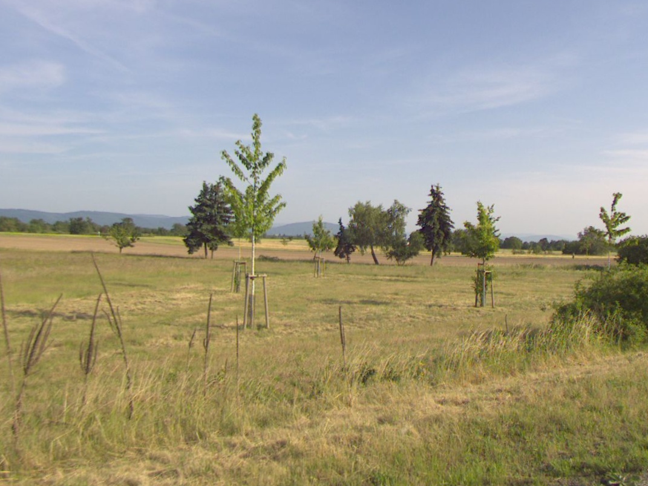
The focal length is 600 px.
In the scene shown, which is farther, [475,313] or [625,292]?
[475,313]

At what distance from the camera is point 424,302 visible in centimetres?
2465

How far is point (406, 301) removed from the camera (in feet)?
80.9

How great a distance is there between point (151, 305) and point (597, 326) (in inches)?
580

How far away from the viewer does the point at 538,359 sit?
11.2 m

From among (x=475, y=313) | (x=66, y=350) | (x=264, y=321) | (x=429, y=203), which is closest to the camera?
(x=66, y=350)

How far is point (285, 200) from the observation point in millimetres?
17451

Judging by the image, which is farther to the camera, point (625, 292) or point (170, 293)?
point (170, 293)

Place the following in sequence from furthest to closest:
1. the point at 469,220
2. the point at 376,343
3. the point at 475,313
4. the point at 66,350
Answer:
the point at 469,220
the point at 475,313
the point at 376,343
the point at 66,350

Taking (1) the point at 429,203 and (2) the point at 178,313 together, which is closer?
(2) the point at 178,313

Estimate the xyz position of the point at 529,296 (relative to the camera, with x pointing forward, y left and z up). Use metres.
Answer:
(27.85, -9.67, -2.42)

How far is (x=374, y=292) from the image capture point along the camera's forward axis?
27790 mm

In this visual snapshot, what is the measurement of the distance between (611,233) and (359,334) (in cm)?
1994

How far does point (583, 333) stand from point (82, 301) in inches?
681

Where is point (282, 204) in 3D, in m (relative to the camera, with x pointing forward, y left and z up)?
(17.41, 1.18, 1.08)

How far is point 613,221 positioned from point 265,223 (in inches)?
826

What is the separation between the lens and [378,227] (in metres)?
70.8

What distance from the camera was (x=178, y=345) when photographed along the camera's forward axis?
13197mm

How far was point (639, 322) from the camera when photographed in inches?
550

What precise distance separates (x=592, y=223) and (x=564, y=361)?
21.2 m

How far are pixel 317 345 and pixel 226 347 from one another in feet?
6.97

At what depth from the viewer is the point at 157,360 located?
11823 millimetres

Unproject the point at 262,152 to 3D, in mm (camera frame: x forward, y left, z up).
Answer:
(16656, 1677, 2402)
